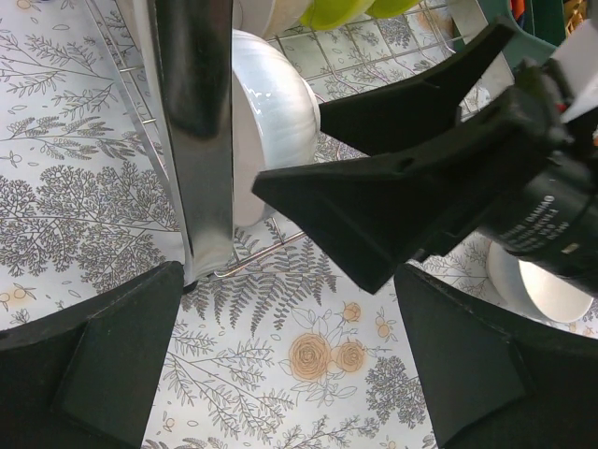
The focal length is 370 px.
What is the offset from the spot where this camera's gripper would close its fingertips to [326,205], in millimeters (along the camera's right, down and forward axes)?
(18, -28, 21)

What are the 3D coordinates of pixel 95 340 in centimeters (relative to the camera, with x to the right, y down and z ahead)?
(-4.7, 2.7, 8.7)

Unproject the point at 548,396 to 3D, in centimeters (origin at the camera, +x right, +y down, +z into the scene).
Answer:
(4.3, 2.8, 6.1)

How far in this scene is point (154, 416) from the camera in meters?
0.266

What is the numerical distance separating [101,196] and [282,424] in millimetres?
232

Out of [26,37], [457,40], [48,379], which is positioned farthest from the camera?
[457,40]

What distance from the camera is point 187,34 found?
82 millimetres

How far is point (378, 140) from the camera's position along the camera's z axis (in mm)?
237

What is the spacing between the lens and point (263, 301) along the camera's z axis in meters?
0.312

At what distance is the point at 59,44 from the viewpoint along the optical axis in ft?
0.944

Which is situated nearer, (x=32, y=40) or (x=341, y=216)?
(x=341, y=216)

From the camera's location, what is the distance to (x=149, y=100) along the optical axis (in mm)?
307

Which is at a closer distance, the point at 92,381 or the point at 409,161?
the point at 92,381

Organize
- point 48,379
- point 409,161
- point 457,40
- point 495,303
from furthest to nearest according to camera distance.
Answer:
point 457,40, point 495,303, point 409,161, point 48,379

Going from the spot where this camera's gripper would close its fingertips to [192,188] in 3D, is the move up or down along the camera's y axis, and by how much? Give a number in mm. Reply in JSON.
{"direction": "up", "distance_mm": 31}

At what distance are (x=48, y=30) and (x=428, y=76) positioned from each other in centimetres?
29.1

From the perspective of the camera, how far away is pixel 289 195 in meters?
0.176

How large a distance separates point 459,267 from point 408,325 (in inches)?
11.79

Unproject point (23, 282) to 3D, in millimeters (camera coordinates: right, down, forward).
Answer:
(-186, 38, 251)

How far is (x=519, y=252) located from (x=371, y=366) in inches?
8.05

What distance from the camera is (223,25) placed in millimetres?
88

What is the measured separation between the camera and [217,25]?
0.281 feet

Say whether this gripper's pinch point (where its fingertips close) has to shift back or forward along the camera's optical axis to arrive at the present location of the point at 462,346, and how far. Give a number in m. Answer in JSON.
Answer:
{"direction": "back", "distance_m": 0.057}

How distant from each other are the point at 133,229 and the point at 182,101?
21.6 centimetres

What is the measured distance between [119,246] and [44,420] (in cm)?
22.5

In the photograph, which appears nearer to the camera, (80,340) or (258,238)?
(80,340)

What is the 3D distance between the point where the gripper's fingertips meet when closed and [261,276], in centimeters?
16.9
